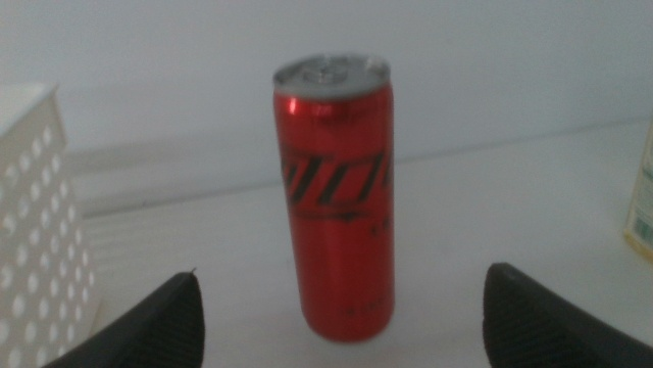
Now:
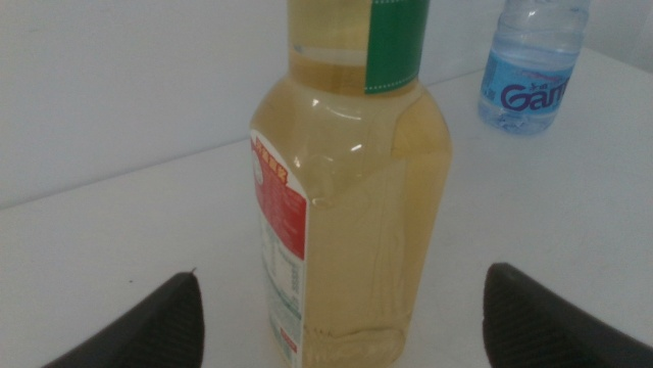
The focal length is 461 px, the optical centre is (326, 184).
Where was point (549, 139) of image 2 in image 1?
out of view
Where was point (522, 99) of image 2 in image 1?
out of view
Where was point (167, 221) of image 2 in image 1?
[518, 184]
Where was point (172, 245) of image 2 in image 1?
[529, 197]
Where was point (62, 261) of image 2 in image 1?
[454, 197]
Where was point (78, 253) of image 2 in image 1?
[462, 194]
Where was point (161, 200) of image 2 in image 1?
[506, 173]
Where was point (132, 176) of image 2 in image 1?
[475, 158]
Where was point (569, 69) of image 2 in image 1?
out of view
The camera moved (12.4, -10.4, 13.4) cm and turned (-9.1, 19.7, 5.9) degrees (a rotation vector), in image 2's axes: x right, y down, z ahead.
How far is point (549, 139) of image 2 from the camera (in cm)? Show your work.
Same point in image 1: out of view, so can't triangulate
Depth ≈ 41.6 cm
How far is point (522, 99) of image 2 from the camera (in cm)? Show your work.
Same point in image 1: out of view, so can't triangulate
Depth ≈ 37.2 cm
